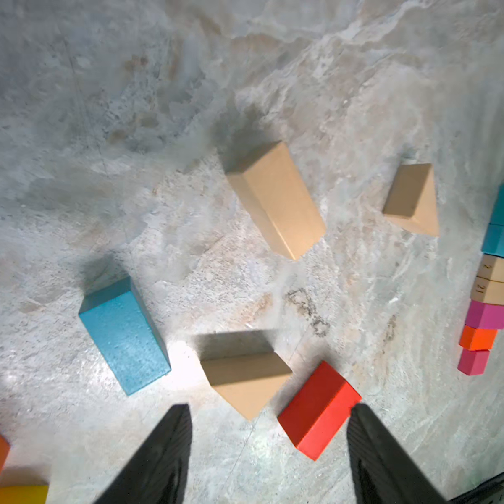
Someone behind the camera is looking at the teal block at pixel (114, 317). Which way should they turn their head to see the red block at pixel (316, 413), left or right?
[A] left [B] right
B
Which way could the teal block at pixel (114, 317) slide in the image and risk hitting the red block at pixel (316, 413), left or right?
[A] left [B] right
B
